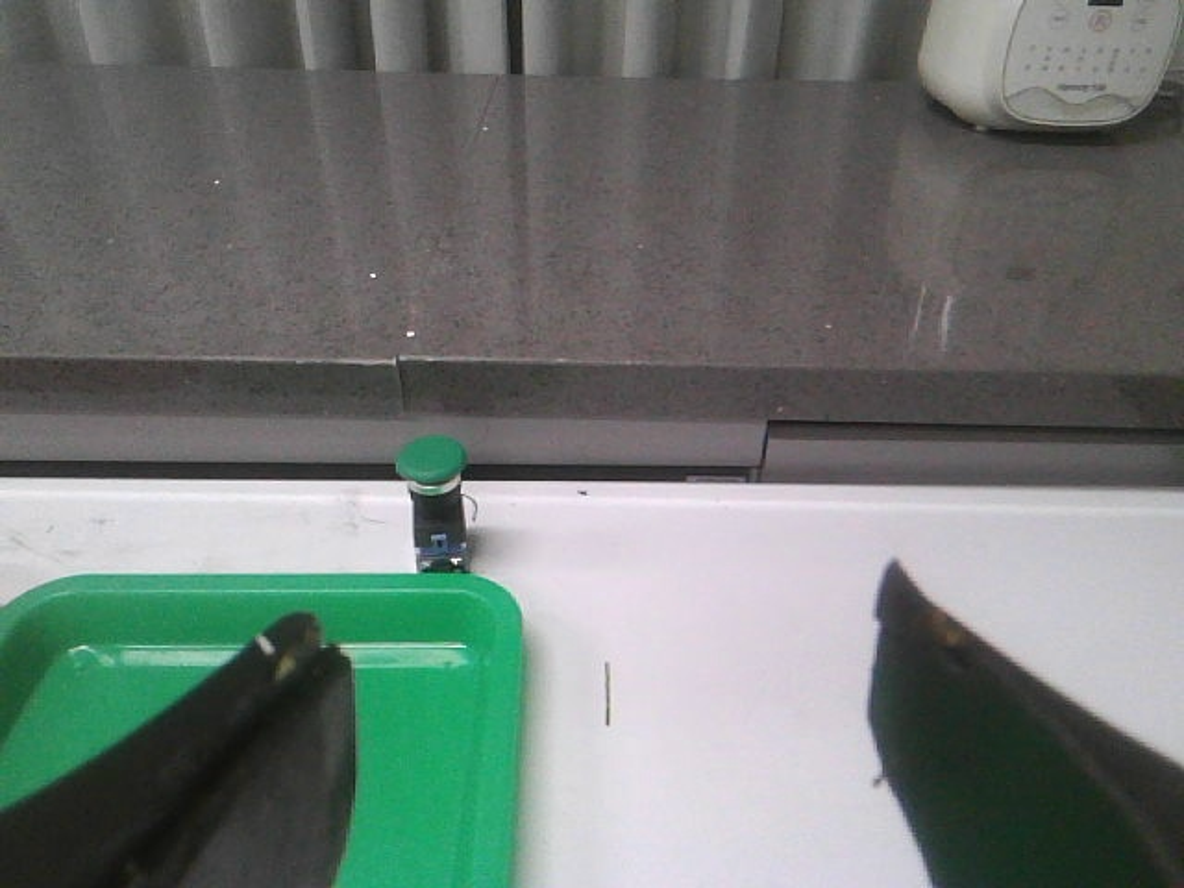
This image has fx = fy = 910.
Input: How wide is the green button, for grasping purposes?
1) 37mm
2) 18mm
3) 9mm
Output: 1)
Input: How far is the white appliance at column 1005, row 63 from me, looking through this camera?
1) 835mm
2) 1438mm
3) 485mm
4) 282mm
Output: 1)
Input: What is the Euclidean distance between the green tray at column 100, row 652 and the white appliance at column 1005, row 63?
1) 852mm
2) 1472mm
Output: 1)
